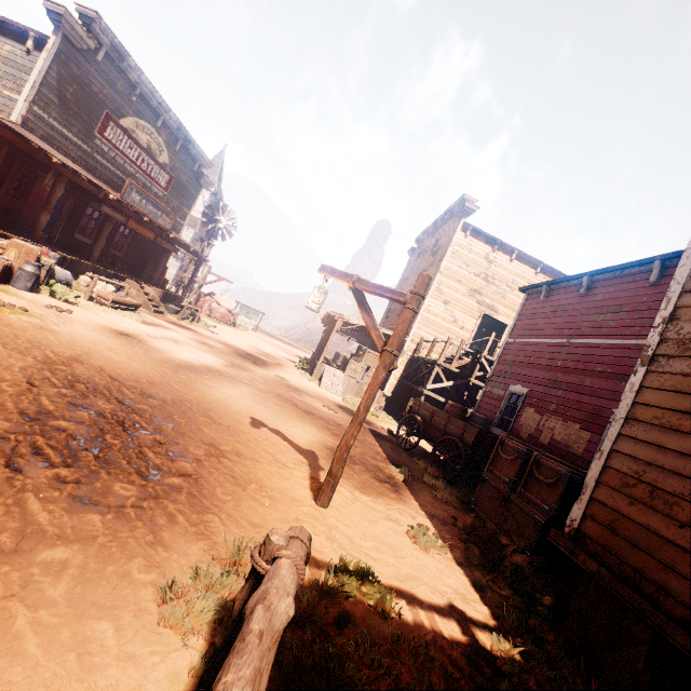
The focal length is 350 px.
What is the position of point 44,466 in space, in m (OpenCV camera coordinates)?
(-2.62, 1.06, 3.01)

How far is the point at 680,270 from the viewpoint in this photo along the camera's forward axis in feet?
14.5

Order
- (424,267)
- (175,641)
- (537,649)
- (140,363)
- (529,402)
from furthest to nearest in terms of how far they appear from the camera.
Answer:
(424,267), (529,402), (140,363), (537,649), (175,641)

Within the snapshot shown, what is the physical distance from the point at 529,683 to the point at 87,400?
18.7 feet

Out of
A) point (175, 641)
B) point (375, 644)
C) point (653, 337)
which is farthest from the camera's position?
point (653, 337)

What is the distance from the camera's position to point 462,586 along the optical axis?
4148 mm

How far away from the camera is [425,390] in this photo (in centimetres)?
1477

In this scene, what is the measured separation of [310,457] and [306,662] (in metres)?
3.99

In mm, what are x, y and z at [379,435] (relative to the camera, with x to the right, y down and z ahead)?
(1124, 2978, 11414)

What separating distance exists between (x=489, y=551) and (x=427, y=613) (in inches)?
76.4

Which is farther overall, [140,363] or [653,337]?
[140,363]

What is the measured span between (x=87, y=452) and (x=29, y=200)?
18107mm

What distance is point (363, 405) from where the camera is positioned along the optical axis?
459cm

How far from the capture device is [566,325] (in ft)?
34.2

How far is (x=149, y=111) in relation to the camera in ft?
50.8

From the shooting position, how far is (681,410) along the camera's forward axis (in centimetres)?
373

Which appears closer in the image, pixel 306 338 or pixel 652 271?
pixel 652 271

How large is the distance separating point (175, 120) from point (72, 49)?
5.07 meters

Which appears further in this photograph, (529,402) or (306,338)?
(306,338)

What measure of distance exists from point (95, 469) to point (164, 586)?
1558mm

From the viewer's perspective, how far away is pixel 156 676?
1.84 metres

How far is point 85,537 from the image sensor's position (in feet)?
8.19

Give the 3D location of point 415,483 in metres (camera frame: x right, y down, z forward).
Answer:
(1.55, 3.06, 7.69)
